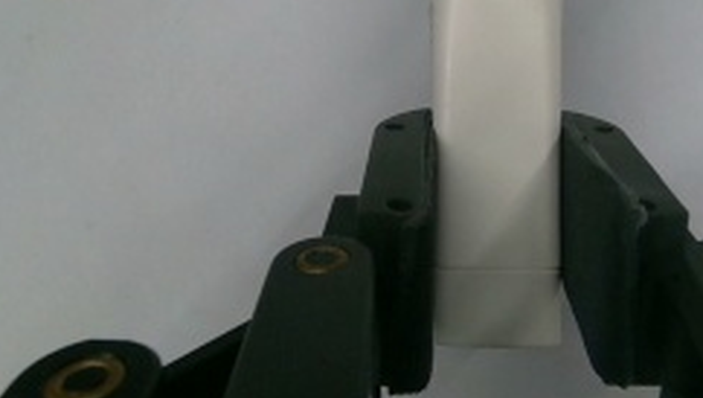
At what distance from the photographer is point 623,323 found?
73 millimetres

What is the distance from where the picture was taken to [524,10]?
0.083 m

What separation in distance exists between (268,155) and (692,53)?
0.316ft

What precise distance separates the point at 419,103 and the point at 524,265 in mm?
57

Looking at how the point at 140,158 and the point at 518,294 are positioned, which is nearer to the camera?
the point at 518,294

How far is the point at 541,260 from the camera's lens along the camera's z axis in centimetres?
9.3

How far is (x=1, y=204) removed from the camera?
17.0 centimetres

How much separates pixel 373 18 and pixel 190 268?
0.071m

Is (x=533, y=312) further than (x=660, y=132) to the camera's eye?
No

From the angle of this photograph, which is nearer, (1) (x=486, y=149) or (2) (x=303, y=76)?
(1) (x=486, y=149)

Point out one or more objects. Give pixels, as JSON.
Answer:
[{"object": "white tube", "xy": [495, 103]}]

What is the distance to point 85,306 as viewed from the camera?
15.8cm

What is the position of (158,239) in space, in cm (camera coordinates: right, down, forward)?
(-4.4, 0.9, 15.5)

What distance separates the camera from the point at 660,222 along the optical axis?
0.227ft

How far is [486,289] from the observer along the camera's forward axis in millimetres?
94

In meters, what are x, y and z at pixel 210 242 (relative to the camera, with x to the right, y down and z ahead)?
(-0.031, 0.010, 0.150)

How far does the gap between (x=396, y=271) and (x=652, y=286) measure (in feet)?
0.101

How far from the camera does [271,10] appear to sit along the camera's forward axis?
0.510 ft
